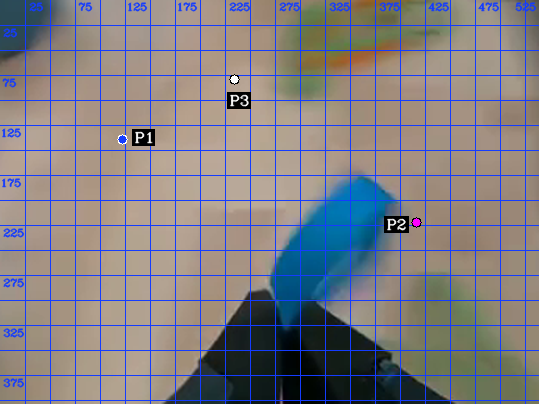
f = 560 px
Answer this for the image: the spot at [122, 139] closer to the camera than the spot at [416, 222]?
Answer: no
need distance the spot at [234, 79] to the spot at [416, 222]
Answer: Looks like 0.153 m.
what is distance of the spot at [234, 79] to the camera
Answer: It's 0.359 m away.
